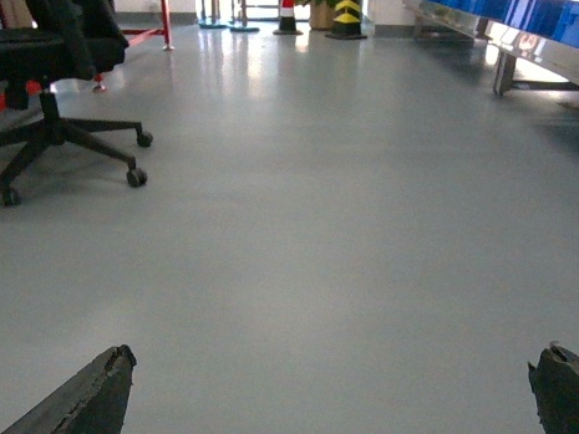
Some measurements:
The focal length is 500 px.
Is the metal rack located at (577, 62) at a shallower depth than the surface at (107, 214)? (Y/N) N
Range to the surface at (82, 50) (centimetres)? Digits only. 140.6
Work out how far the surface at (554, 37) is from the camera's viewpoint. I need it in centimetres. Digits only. 191.6
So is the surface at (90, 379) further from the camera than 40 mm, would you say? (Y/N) Y
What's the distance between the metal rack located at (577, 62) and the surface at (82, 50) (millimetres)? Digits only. 1574
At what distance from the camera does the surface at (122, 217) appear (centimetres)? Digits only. 142.7
